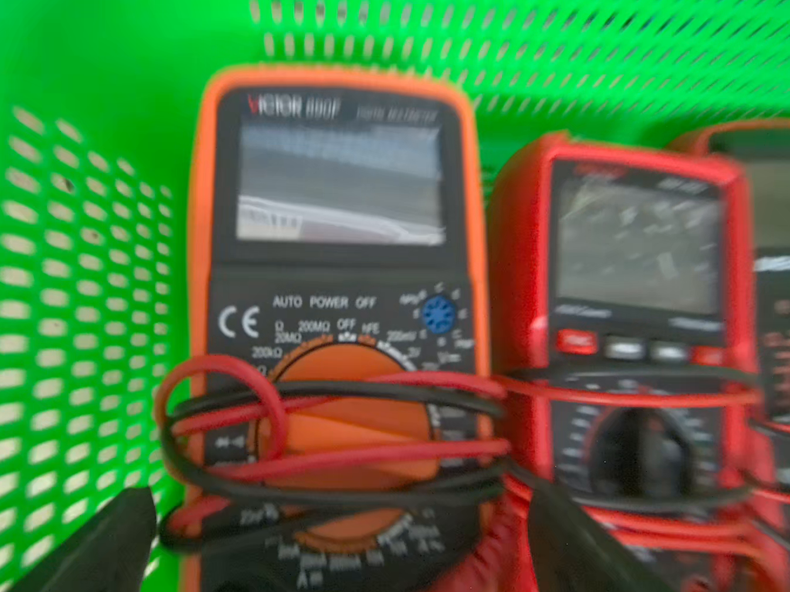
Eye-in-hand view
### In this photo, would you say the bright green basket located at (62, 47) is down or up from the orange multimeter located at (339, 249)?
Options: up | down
up

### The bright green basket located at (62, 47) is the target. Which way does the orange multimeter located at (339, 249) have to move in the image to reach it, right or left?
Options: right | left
left

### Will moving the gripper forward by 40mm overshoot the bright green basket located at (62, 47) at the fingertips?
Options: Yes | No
No

